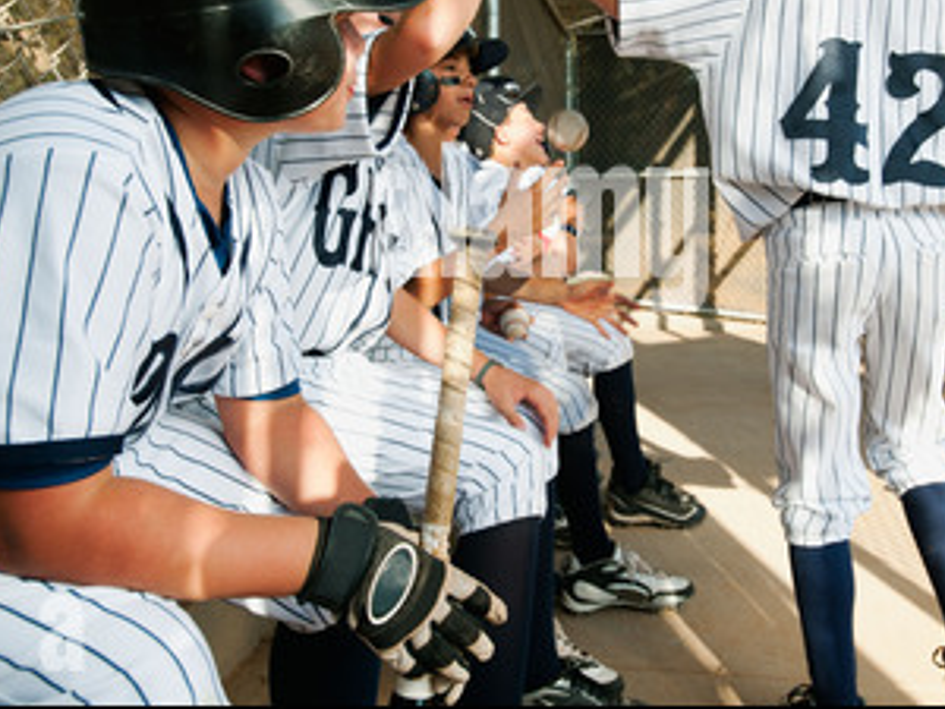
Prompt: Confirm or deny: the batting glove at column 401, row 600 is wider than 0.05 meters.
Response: yep

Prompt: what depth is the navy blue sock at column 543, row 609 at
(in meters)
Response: 1.247

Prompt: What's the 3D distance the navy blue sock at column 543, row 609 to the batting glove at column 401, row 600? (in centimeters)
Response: 49.5

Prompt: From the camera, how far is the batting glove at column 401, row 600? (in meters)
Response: 0.789

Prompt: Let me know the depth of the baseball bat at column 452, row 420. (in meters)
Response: 0.924

